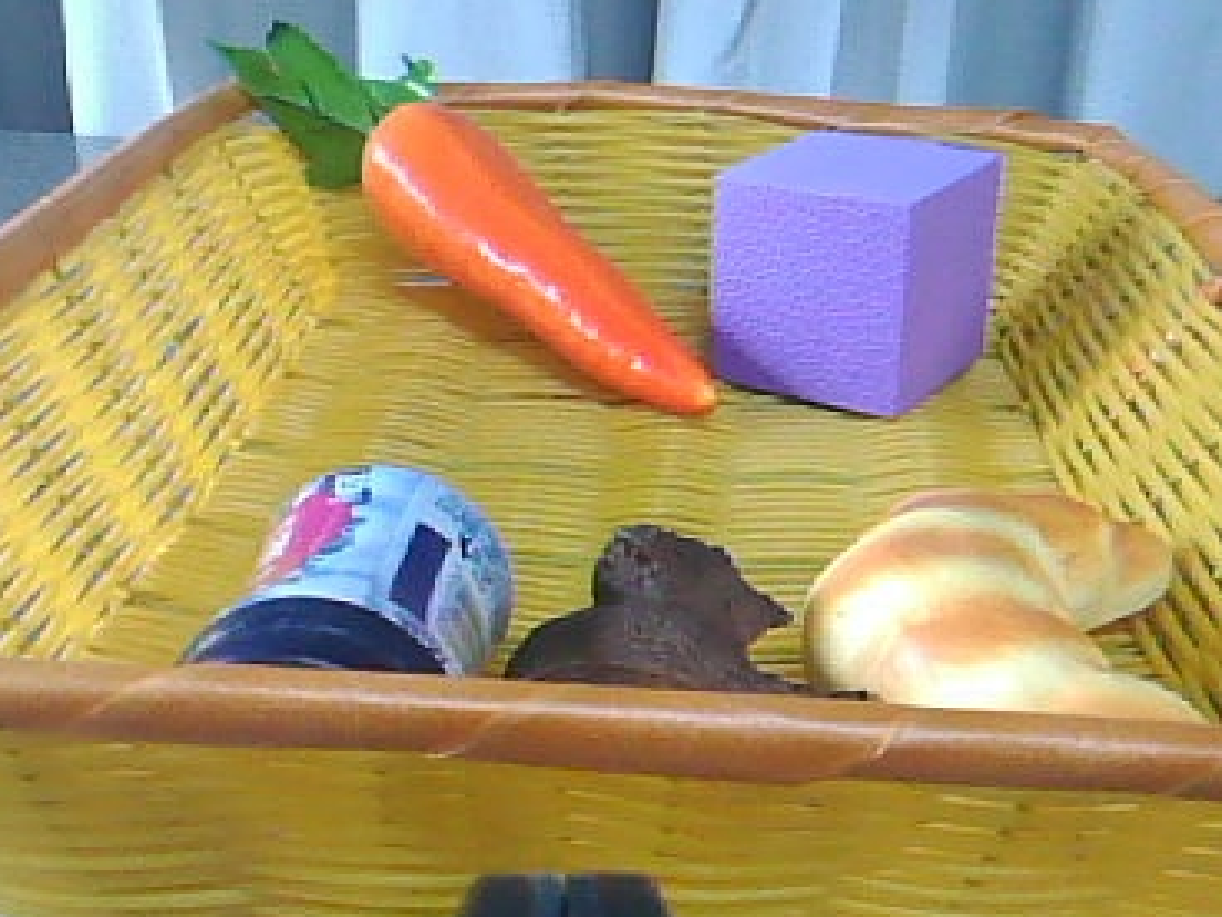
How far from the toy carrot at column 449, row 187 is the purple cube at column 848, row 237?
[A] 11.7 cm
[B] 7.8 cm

[A]

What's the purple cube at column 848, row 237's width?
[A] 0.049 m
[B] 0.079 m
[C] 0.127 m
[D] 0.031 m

[B]

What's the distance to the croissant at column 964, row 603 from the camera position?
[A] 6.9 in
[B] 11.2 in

[B]

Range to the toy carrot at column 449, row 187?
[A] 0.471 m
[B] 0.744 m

[A]

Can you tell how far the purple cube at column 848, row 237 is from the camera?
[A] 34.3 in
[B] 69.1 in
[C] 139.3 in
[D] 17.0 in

[D]

